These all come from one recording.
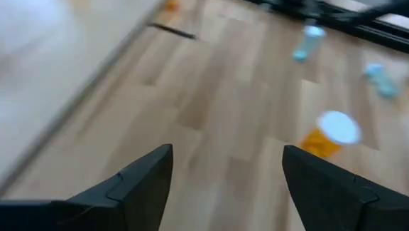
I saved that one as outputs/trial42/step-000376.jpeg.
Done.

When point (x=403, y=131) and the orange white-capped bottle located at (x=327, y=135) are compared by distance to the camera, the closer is the orange white-capped bottle located at (x=327, y=135).
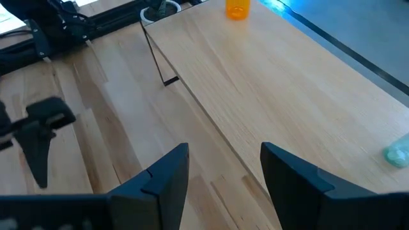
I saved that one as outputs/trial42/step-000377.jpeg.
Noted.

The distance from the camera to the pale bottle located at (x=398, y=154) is 196 millimeters.
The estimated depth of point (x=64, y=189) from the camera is 353 millimeters.
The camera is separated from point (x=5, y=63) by 495 millimeters.
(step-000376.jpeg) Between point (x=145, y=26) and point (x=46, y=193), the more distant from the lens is point (x=46, y=193).
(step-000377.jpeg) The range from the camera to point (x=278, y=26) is 316 millimeters.
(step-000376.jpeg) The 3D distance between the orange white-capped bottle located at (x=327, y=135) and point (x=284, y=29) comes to 309 millimeters.
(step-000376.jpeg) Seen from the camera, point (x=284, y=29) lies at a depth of 487 millimeters.
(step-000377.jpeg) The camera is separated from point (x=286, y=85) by 260 millimeters.
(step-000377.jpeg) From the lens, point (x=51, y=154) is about 390 millimeters away.
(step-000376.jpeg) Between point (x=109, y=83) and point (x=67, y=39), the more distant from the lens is point (x=109, y=83).
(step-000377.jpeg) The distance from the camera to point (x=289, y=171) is 76 millimeters.
